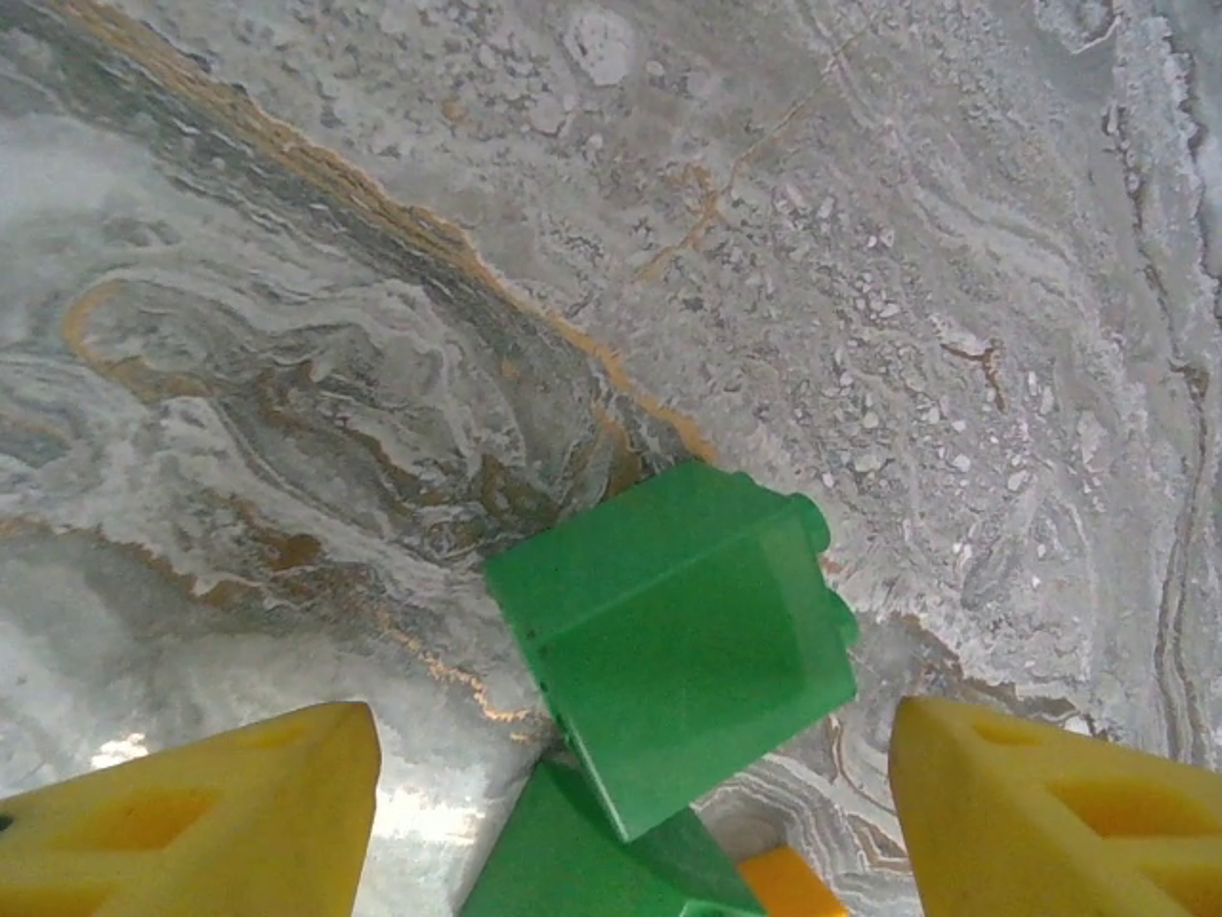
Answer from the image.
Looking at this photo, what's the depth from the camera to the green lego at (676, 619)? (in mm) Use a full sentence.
The green lego at (676, 619) has a depth from the camera of 92 mm.
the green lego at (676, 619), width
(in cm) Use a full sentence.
The span of the green lego at (676, 619) from edge to edge is 3.8 cm.
